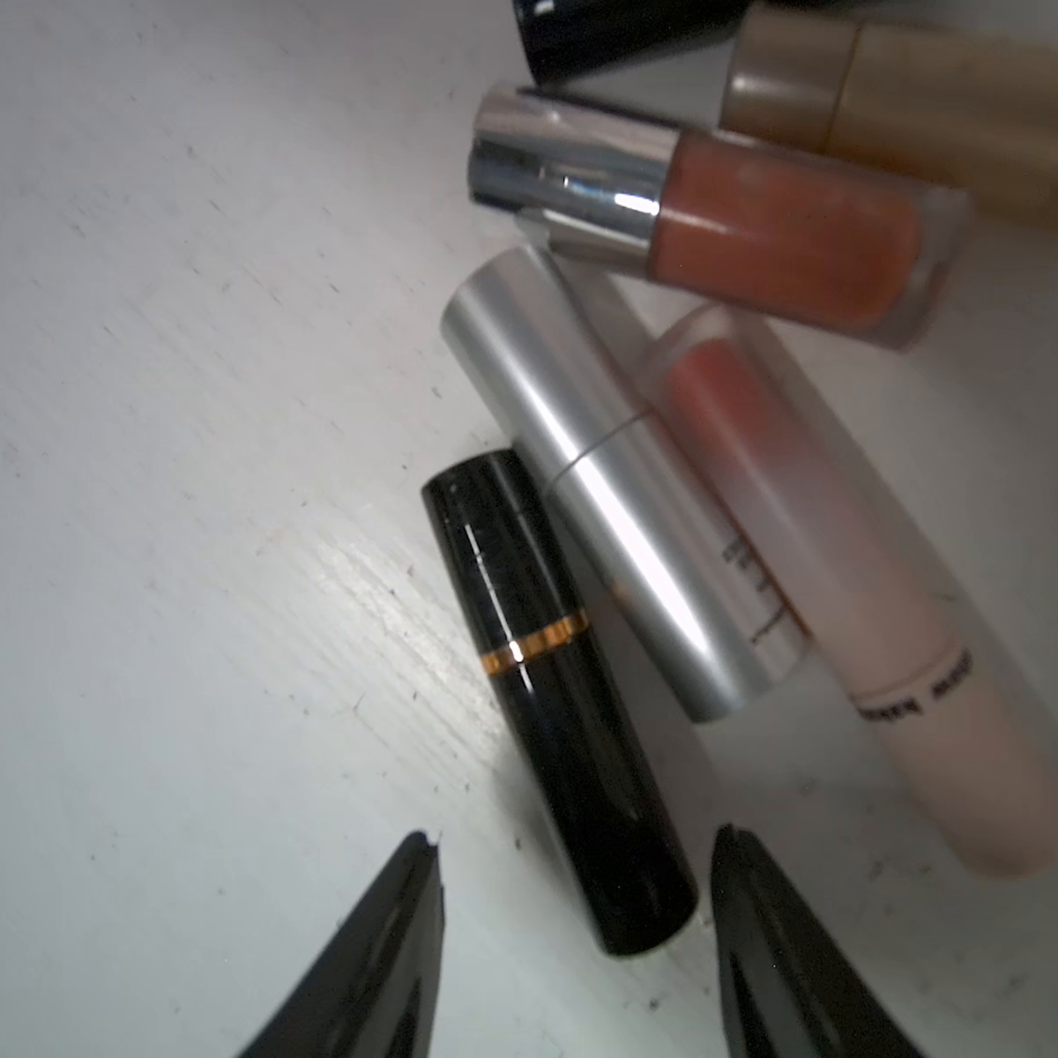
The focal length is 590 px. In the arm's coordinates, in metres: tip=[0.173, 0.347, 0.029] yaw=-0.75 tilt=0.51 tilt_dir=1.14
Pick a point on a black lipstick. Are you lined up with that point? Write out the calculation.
Black lipstick: pixel (548, 697)
Where the gripper would land: (575, 858)
Error right in the image ≈ -0.006 m
Error up in the image ≈ 0.024 m
Image right, in the arm's axes = (cos(yaw), sin(yaw)) = (cos(-0.75), sin(-0.75)) = (0.732, -0.682)
Image up, in the arm's axes = (-sin(yaw), cos(yaw)) = (0.682, 0.732)
Move = error right · image right + error up · image up = -0.006 · (0.732, -0.682) + 0.024 · (0.682, 0.732) = (0.012, 0.022) m
Target = tip + move = (0.173, 0.347) + (0.012, 0.022) = (0.185, 0.369) m
Distance to move = √(0.012² + 0.022²) = 0.025 m
Lined up (within 0.02 m)? 0.025 ≥ 0.02, so no
